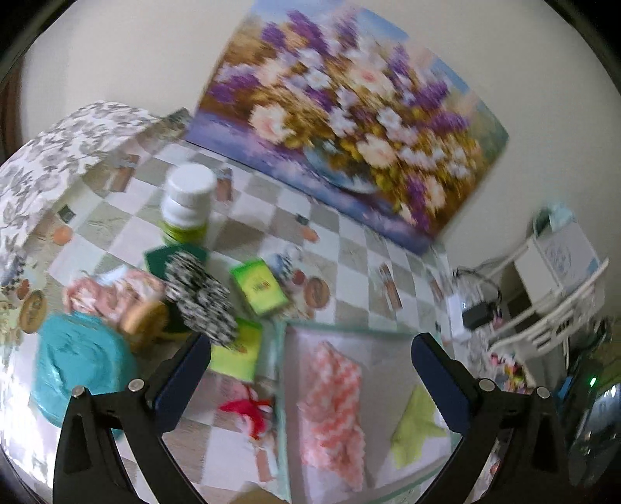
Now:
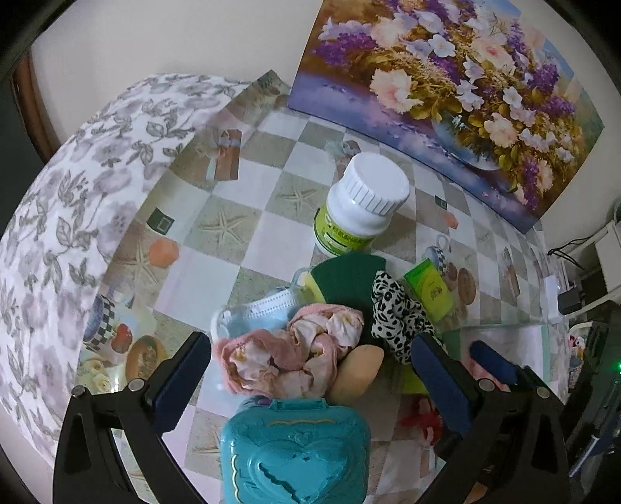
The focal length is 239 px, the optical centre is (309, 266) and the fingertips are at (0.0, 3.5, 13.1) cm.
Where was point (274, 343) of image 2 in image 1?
[95, 287]
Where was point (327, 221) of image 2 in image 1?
[161, 218]
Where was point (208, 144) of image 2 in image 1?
[113, 164]
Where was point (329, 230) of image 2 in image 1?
[163, 225]
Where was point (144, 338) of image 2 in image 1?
[36, 291]
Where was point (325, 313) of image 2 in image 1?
[138, 278]
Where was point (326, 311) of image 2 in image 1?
[137, 276]
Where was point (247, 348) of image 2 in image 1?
[82, 292]
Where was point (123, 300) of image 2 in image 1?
[31, 263]
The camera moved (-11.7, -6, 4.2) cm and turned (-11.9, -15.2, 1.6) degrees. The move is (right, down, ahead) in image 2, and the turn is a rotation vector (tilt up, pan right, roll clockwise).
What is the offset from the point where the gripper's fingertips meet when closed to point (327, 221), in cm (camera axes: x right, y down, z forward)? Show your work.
In image 1: (161, 218)
Lens distortion: too large to triangulate
Depth by eye ~ 19.9 cm
Right of the camera = (x - centre x) * depth / focal length = (327 - 309) * 19.9 / 239 = 1.5 cm
Down from the camera = (y - centre y) * depth / focal length = (221 - 266) * 19.9 / 239 = -3.7 cm
From the fingertips = (right, down, depth) - fingertips = (1.5, -3.7, 19.9) - (0.0, 3.5, 13.1) = (1.5, -7.2, 6.8) cm
Between the fingers? no
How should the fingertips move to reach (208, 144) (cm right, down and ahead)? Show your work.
In image 1: (113, 164)
Lens distortion: too large to triangulate
Depth by eye ~ 24.1 cm
Right of the camera ~ -12.2 cm
Down from the camera ~ -14.7 cm
From the fingertips = (right, down, depth) - fingertips = (-12.2, -14.7, 24.1) - (0.0, 3.5, 13.1) = (-12.2, -18.2, 11.0) cm
Between the fingers? no
